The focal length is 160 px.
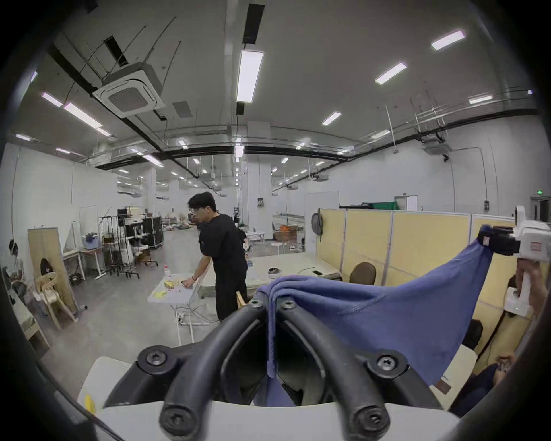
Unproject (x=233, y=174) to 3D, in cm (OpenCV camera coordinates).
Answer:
(-190.0, -207.6, 693.9)

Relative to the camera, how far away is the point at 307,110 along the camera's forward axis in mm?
5289

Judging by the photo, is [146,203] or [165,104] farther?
[146,203]

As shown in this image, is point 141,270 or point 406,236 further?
point 141,270

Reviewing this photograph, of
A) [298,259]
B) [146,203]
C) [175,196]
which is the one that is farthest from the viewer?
[175,196]

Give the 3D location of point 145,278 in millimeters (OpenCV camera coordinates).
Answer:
(-2976, 1302, 2790)

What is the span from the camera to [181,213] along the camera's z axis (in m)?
6.68

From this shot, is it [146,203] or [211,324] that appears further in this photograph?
[146,203]

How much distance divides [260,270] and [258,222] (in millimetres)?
4126

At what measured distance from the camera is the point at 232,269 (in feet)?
4.43

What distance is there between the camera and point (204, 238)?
4.164ft

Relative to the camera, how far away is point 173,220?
658.7cm

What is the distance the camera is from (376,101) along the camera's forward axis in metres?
4.04

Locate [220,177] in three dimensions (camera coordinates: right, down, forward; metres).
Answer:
(-2.480, -1.998, 6.937)

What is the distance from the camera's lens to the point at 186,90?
341.7 cm

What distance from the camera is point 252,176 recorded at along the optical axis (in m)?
6.27

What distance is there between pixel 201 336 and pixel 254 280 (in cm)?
101.0

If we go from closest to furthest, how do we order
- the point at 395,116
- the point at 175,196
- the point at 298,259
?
the point at 298,259 < the point at 395,116 < the point at 175,196

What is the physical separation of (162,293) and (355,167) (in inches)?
321.80

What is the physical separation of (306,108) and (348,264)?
18.559 ft

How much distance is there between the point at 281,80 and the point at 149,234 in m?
6.81

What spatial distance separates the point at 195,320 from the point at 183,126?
7003mm

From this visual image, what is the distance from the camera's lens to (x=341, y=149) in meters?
7.18
